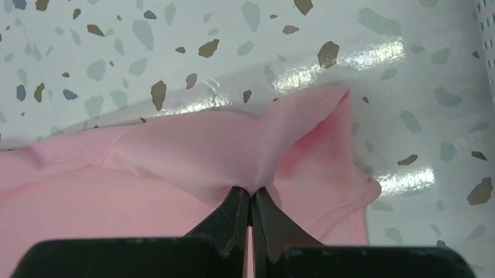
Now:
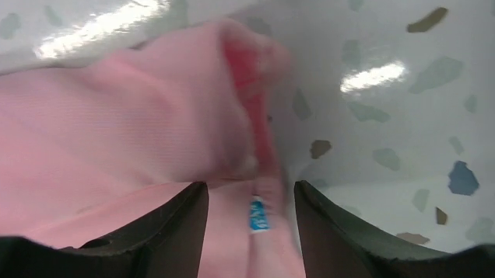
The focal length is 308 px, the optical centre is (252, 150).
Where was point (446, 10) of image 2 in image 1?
[417, 156]
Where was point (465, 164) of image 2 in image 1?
[443, 242]
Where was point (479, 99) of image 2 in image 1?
[444, 203]
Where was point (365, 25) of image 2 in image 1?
[375, 160]
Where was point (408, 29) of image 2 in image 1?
[398, 163]
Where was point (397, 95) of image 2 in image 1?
[395, 197]
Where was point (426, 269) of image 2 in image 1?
on the gripper
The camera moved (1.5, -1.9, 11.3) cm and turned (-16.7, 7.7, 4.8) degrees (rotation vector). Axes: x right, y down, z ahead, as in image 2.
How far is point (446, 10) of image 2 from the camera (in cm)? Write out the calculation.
In image 1: (417, 156)
Lens distortion: small
With the camera's turn undone = (417, 156) rotated by (16.7, -7.7, -4.8) degrees = (369, 54)
Parallax in x = 369 - 446 = -77 px
Pixels from centre = 369 - 252 = 117 px
Depth = (focal length · move right - pixels from centre · move ahead) / parallax = (308 · 1.5 - 117 · 11.3) / (-77) = (462 - 1322.1) / (-77) = -860.1 / (-77) = 11.2 cm
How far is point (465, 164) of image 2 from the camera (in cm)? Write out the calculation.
In image 1: (443, 242)
Lens distortion: small
With the camera's turn undone = (443, 242) rotated by (16.7, -7.7, -4.8) degrees = (387, 134)
Parallax in x = 387 - 465 = -78 px
Pixels from centre = 387 - 252 = 135 px
Depth = (focal length · move right - pixels from centre · move ahead) / parallax = (308 · 1.5 - 135 · 11.3) / (-78) = (462 - 1525.5) / (-78) = -1063.5 / (-78) = 13.6 cm
